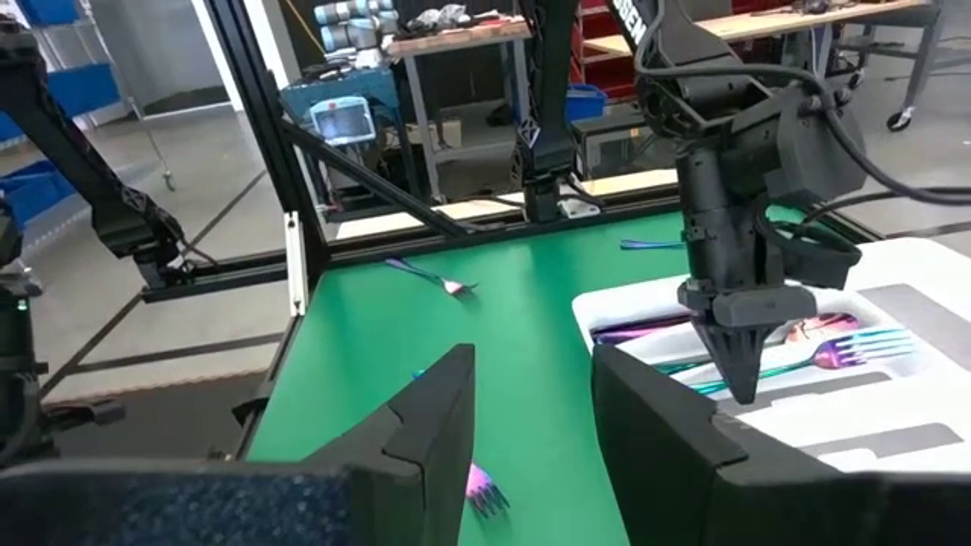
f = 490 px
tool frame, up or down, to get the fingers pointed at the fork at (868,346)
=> down
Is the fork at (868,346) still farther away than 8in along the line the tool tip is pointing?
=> yes
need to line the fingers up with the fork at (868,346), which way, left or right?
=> right
